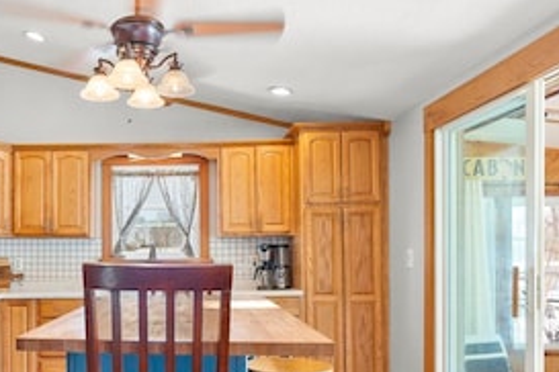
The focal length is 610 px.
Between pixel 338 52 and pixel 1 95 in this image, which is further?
pixel 1 95

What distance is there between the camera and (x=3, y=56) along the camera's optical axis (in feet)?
15.8

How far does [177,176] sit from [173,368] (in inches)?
152

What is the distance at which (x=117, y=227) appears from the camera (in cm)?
518

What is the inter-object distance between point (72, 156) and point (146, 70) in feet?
8.39

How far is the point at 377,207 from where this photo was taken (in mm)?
4966

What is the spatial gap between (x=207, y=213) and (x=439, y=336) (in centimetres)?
212

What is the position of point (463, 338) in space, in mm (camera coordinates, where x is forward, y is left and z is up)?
(3986, -1069, -942)

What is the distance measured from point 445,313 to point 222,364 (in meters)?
2.79

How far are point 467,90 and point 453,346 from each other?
154cm

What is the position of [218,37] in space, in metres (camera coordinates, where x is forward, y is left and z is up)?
(2.70, 0.28, 0.63)

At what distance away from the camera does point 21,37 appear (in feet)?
14.2

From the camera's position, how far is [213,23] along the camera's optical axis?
8.28 ft

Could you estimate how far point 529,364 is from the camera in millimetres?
3131

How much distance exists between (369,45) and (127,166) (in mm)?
2496

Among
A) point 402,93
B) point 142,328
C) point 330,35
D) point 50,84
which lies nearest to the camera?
point 142,328

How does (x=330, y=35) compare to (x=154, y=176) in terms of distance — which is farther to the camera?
(x=154, y=176)

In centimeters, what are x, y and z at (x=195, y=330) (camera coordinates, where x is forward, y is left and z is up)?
(155, 22, -37)

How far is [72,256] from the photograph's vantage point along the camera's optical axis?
5066 mm

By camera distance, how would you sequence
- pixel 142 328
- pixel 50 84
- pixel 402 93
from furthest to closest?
pixel 50 84
pixel 402 93
pixel 142 328

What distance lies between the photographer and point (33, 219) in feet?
15.7

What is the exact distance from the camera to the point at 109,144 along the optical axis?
5.05 meters
